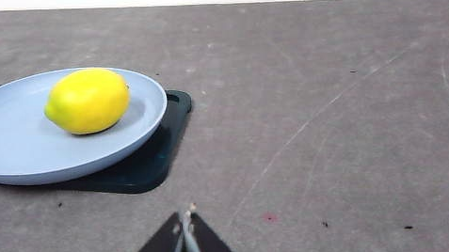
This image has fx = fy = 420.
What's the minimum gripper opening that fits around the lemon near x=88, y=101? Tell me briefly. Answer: Measured across, the lemon near x=88, y=101 comes to 0.069 m.
